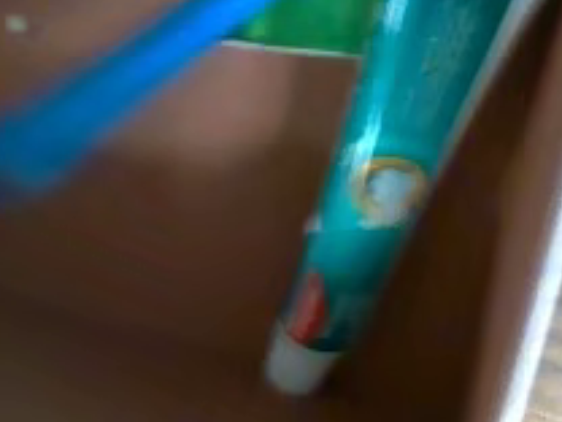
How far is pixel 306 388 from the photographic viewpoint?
0.796 feet

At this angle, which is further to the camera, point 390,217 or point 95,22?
point 95,22

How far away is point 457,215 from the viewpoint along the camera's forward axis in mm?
235

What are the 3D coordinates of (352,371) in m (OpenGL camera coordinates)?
(0.019, -0.045, -0.254)

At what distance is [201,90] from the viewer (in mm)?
238

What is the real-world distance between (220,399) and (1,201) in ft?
0.296

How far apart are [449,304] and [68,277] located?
0.371ft

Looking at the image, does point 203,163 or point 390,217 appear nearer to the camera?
point 390,217

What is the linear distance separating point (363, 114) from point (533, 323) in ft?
0.212

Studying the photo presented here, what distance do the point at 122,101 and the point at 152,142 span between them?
0.84 inches

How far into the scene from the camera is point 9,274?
0.271 meters

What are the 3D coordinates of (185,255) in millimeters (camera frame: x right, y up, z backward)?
(-29, -13, -255)

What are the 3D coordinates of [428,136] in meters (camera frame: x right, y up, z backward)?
(0.031, 0.016, -0.192)

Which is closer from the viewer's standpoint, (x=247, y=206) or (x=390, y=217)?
(x=390, y=217)

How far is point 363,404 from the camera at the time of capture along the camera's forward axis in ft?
0.836

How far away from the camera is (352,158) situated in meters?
0.199

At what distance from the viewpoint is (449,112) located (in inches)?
7.44

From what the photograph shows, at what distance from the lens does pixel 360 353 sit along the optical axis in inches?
9.92

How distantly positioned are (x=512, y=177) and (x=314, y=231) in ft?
0.173

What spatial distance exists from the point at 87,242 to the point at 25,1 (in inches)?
2.88

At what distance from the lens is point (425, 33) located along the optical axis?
0.592 ft
